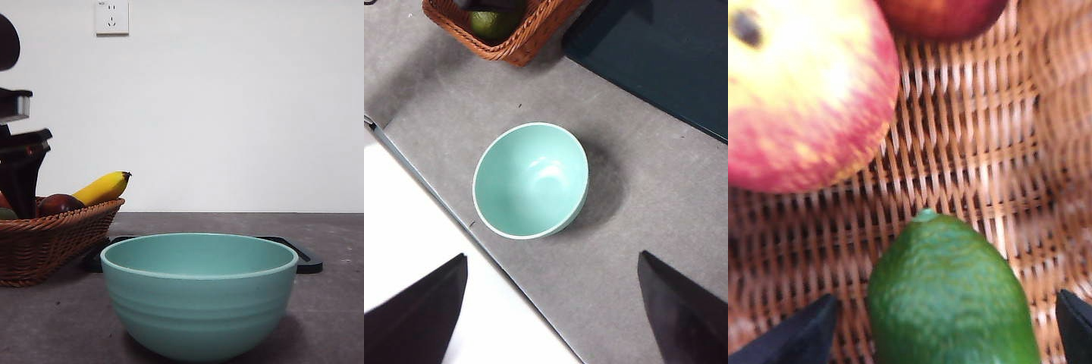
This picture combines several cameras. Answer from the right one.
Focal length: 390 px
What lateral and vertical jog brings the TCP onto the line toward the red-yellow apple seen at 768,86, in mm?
Left 43mm; up 65mm.
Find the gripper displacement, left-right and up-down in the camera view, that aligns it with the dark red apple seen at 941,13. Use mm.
Left 3mm; up 85mm.
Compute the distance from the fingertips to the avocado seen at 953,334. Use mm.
Roughly 16mm.
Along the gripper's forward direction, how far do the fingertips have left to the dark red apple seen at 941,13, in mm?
Roughly 32mm.
